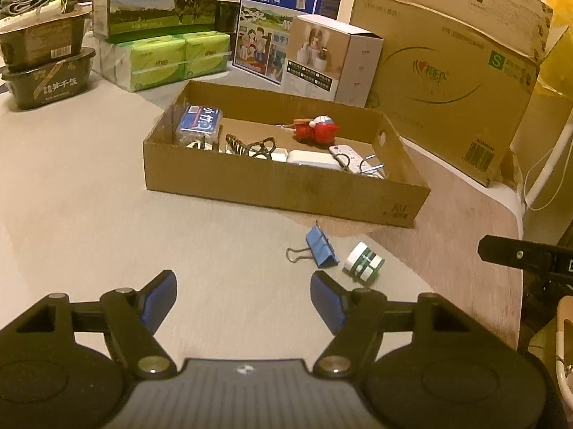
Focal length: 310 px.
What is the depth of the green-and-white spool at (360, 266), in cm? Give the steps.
Real size ≈ 3.1 cm
Edges: (353, 277), (373, 251)
Size in the image = √((373 - 353)² + (277 - 251)²) = 33 px
Depth = focal length × real size / size in the image = 310 × 3.1 / 33 = 29.1 cm
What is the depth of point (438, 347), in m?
0.06
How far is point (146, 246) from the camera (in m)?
0.29
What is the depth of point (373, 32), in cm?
51.7
